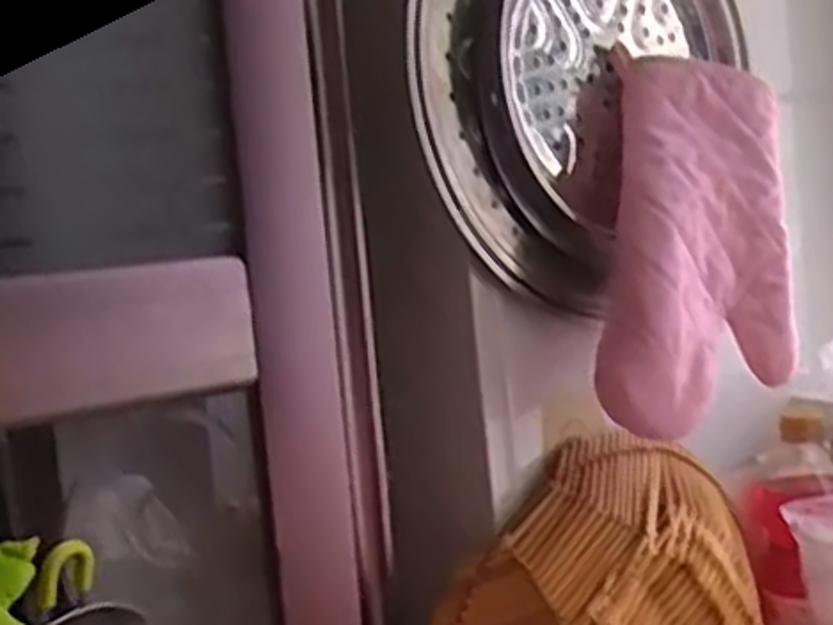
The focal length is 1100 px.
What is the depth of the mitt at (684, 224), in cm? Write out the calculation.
Endpoints: (699, 59), (675, 439)
Real span ≈ 26.1 cm
Apparent span = sqrt((699 - 675)^2 + (439 - 59)^2) = 381 px
Depth = focal length * real span / apparent span = 1100 * 26.1 / 381 = 75.4 cm
